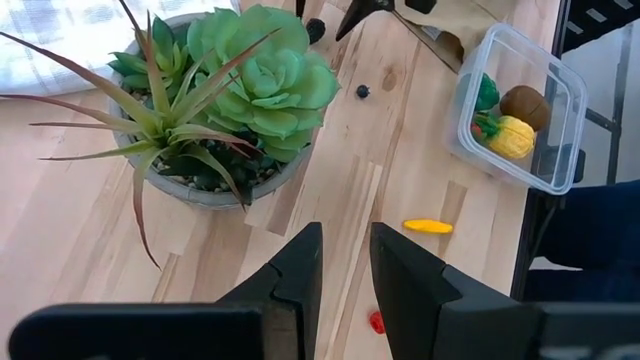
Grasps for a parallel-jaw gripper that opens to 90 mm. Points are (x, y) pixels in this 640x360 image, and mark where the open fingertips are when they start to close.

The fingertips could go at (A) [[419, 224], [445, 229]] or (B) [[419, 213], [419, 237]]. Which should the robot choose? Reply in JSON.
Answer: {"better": "B", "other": "too_narrow"}

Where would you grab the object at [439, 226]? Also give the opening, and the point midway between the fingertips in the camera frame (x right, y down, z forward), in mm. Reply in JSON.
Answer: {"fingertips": [[425, 240], [426, 212]], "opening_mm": 34, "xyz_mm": [127, 53, 395]}

